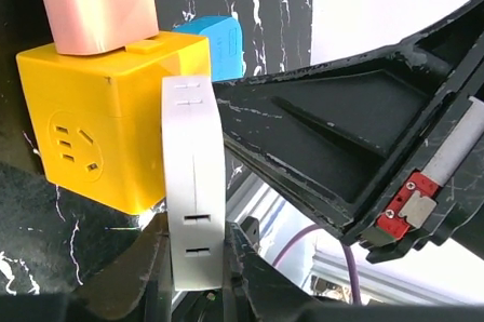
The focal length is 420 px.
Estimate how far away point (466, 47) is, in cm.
14.6
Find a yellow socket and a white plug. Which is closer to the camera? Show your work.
Yellow socket: pixel (91, 139), depth ≈ 15.8 cm
White plug: pixel (192, 155), depth ≈ 11.6 cm
Depths: 11.6 < 15.8
Answer: white plug
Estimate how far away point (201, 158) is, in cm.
11.6
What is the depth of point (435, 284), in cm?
62.5
